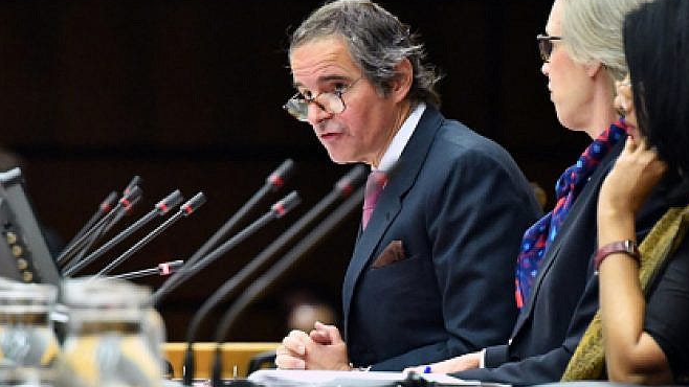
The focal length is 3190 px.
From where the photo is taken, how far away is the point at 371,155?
7454 mm

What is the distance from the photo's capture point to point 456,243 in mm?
6730

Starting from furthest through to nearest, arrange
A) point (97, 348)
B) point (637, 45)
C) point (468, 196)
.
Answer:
point (468, 196)
point (637, 45)
point (97, 348)

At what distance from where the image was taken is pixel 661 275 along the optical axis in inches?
191

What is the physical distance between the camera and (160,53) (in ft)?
47.5

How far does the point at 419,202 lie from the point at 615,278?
208 cm

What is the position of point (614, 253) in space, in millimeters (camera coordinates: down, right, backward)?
(93, 417, -4931)

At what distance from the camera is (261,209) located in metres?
15.5

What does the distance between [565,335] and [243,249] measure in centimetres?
914

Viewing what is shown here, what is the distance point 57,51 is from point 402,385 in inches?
374

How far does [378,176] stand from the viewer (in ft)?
23.5

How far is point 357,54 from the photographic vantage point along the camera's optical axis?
7.43 meters

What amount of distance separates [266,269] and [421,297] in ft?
22.3

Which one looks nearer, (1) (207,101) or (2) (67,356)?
(2) (67,356)

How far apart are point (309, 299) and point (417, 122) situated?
715 cm

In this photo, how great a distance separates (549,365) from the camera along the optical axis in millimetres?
5418

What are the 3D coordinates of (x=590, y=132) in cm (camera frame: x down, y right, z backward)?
(-11, 46, -596)

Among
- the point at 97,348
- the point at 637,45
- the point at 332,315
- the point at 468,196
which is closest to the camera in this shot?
the point at 97,348

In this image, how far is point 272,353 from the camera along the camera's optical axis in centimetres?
731

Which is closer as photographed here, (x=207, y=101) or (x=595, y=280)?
(x=595, y=280)

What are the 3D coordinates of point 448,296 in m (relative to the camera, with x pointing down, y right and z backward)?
(0.22, 0.22, -6.74)

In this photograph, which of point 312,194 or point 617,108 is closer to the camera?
point 617,108

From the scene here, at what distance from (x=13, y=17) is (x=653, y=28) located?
946cm
